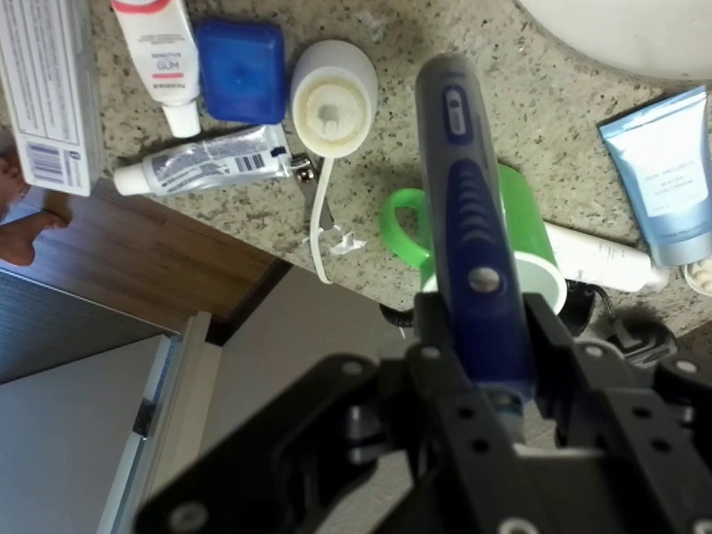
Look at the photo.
Operator: how far away is point [330, 279] from the camera in this shot
(in centimetres) A rough figure will do. Spell it out.
Robot: forty-one centimetres
Operator: does point [158, 137] exceed 40 centimetres in distance from the camera
Robot: no
Operator: Camera distance of the white round charger at [331, 111]? (in centimetres) A rough figure will do. Spell it out.
Robot: twenty-eight centimetres
Operator: Is point [561, 292] less than 50 centimetres away from where the picture was taken?
Robot: yes
Operator: At what distance from the camera does point [248, 383] appear? (in centimetres) A rough figure will do. Spell it out.
Robot: one hundred sixty-six centimetres
Operator: Quick one: depth of point [302, 314]? (in centimetres) A rough figure will do. Spell it out.
Robot: one hundred sixty centimetres
Operator: Give me the depth of point [19, 296]. (in centimetres) A rough figure will do. Spell it out.
Robot: one hundred ninety-four centimetres
Operator: depth of point [112, 350]
(in centimetres) A rough figure will do. Spell it out.
Robot: two hundred fifteen centimetres
